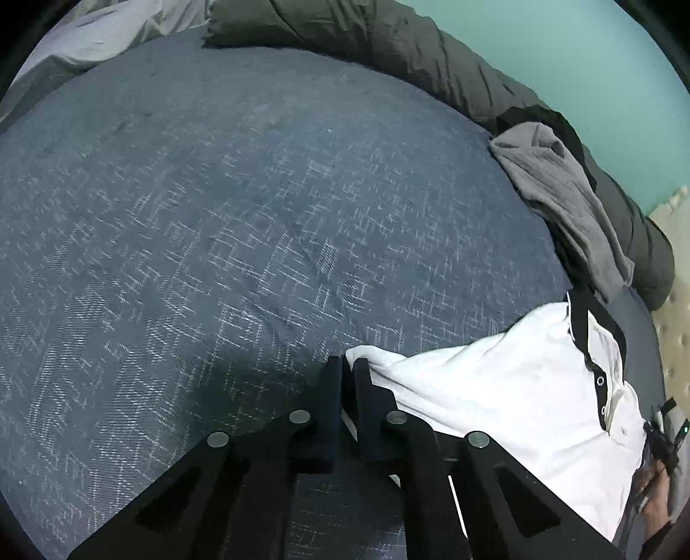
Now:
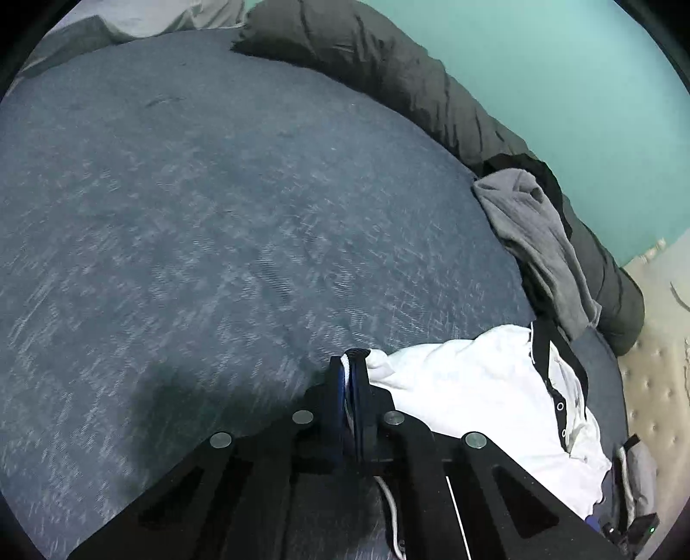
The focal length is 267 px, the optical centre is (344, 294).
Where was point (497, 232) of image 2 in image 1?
[521, 194]
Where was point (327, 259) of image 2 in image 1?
[337, 271]
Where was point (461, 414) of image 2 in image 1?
[501, 423]
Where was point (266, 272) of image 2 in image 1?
[267, 305]
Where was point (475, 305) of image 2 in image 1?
[510, 288]
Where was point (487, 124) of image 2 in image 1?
[493, 78]
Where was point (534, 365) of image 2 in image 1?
[573, 342]
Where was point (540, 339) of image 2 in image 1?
[577, 310]
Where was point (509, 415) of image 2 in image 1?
[551, 408]
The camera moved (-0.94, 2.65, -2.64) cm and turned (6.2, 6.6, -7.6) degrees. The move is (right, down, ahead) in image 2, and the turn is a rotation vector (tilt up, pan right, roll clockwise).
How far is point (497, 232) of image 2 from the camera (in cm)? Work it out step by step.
Match in image 1: (521, 194)
Lens distortion: too large to triangulate
Estimated depth ≈ 42.6 cm
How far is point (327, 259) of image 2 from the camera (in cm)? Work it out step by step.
Match in image 1: (337, 271)
Lens distortion: small
Corrected for the turn = (337, 271) rotated by (-6.2, -6.6, 7.6) degrees = (307, 297)
Parallax in y = 297 − 259 = 38 px
Pixels from centre = 297 − 294 = 3 px
Depth = (focal length × move down − pixels from centre × move ahead) / parallax = (267 × 2.65 − 3 × (-2.64)) / 38 = (707.55 − (-7.92)) / 38 = 715.47 / 38 = 18.8 cm
